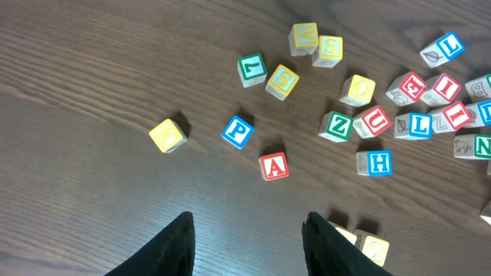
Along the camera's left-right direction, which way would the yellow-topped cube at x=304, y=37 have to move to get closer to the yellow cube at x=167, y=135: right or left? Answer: left
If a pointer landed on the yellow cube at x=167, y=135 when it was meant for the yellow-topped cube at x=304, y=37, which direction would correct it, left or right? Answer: right
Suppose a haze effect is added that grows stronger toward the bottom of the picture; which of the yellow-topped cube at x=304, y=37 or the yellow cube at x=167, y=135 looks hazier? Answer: the yellow cube
